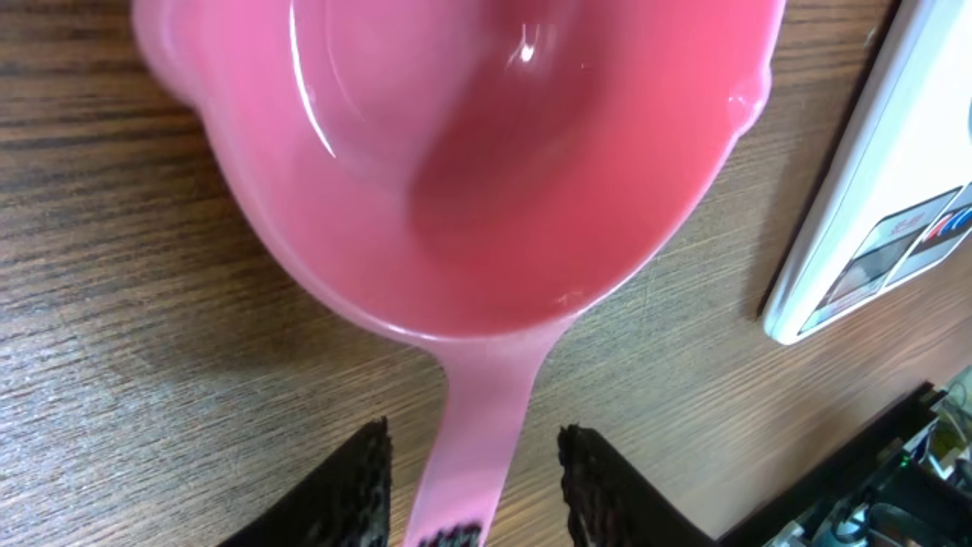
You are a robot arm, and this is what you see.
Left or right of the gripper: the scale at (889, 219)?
Right.
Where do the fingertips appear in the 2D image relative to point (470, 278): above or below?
Below.
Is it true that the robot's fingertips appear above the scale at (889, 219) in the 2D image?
No.
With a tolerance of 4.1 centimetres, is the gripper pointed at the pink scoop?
No.
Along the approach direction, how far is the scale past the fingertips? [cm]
8.3 centimetres.
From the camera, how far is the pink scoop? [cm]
8.3 centimetres.
